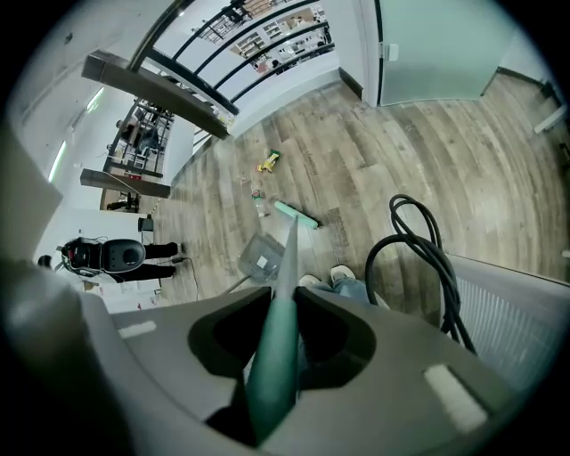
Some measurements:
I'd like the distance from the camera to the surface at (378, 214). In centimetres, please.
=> Depth: 62.2 cm.
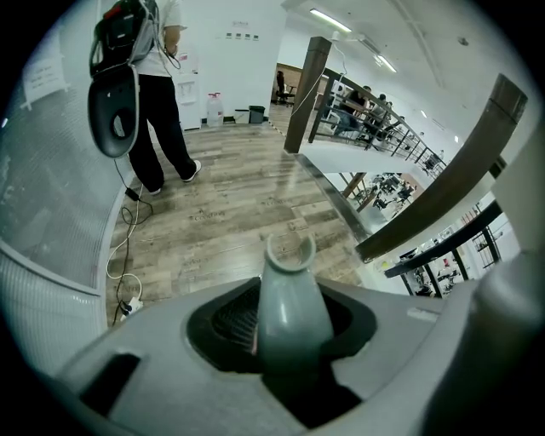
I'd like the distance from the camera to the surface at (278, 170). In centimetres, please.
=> Depth: 134.8 cm.
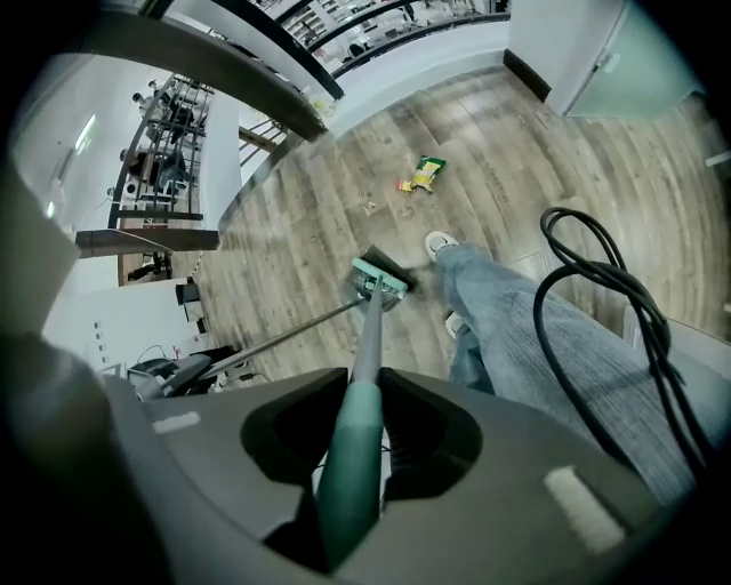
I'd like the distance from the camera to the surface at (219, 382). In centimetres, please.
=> Depth: 183.0 cm.
